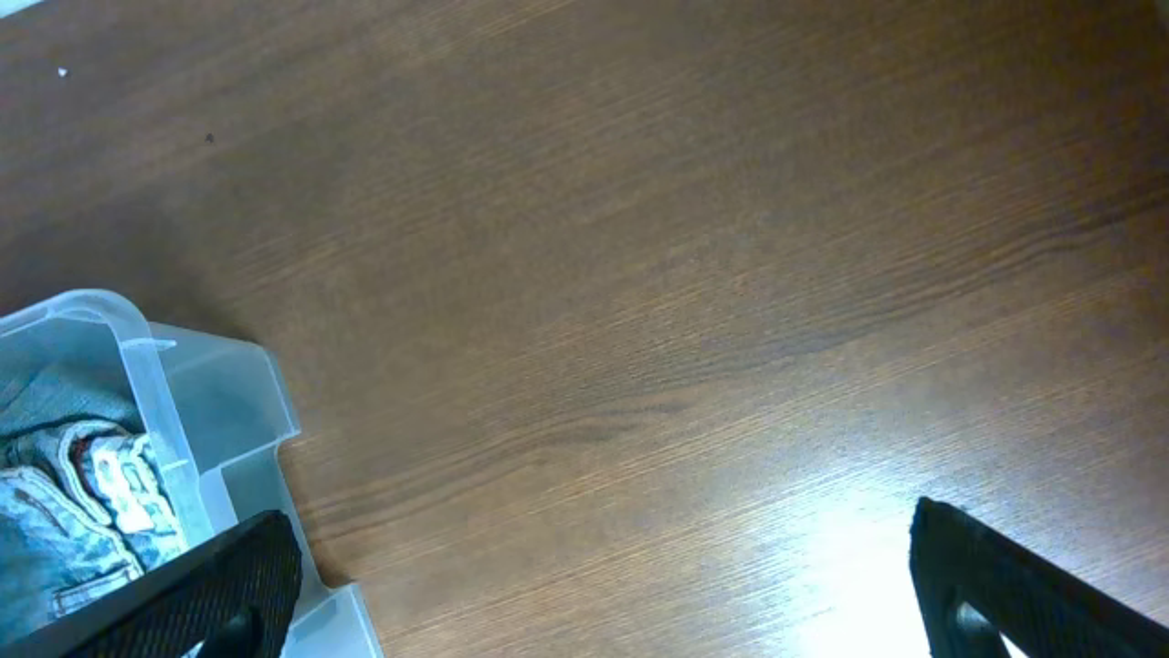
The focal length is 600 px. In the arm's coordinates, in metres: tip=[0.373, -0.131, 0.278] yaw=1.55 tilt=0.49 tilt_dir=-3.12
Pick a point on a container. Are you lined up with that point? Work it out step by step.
Container: pixel (201, 381)
Where the gripper would land: (592, 410)
Offset right in the image ≈ -0.192 m
Offset up in the image ≈ 0.021 m
Image right, in the arm's axes = (cos(yaw), sin(yaw)) = (cos(1.55), sin(1.55)) = (0.021, 1.000)
Image up, in the arm's axes = (-sin(yaw), cos(yaw)) = (-1.000, 0.021)
Move = offset right · image right + offset up · image up = -0.192 · (0.021, 1.000) + 0.021 · (-1.000, 0.021) = (-0.025, -0.192) m
Target = tip + move = (0.373, -0.131) + (-0.025, -0.192) = (0.348, -0.323) m
Distance to move = √((-0.025)² + (-0.192)²) = 0.194 m
Lined up (within 0.02 m)? 0.194 ≥ 0.02, so no
